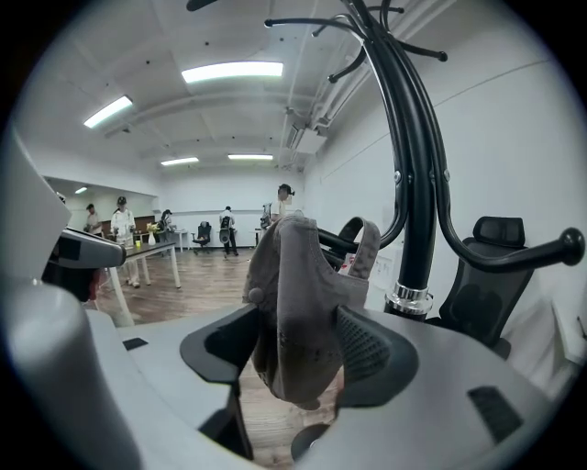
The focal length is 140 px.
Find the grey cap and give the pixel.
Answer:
(302, 304)

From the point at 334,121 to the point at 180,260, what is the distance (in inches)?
222.91

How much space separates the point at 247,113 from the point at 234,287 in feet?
12.438

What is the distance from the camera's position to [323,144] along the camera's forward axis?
3357 millimetres

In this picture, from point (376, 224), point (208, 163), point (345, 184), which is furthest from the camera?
point (208, 163)

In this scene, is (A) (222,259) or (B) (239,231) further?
(B) (239,231)

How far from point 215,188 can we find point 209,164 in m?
0.954

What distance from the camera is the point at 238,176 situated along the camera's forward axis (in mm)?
4893

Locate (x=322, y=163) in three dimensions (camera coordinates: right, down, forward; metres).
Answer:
(0.666, -1.966, 3.473)

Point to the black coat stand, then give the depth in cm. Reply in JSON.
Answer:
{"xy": [416, 184], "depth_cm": 9.9}

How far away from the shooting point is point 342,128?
2.333m

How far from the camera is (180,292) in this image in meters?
1.895

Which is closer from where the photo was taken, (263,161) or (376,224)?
(376,224)

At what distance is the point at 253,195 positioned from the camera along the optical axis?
508.8 centimetres

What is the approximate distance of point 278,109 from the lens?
7.936 ft

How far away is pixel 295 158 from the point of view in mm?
4435

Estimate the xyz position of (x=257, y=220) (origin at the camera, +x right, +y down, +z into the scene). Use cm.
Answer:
(-155.9, -61.4, 522.4)

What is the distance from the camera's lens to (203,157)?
398.5 centimetres

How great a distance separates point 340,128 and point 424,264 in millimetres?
3316
